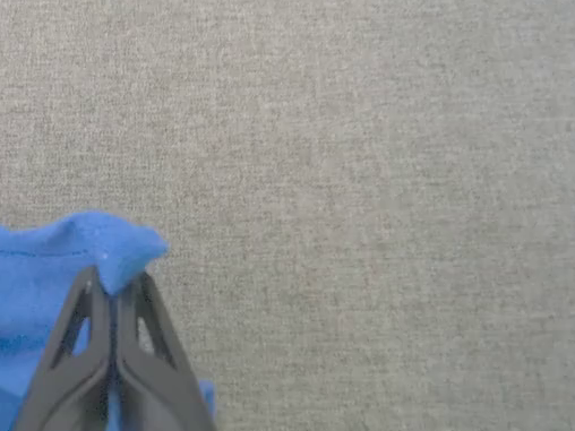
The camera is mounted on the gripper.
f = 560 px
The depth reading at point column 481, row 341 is 7.6 in.
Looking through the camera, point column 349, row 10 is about 9.2 in away.
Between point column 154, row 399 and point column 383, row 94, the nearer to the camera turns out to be point column 154, row 399.
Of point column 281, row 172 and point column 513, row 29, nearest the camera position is point column 281, row 172.
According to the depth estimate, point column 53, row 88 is 7.7 in from the camera.
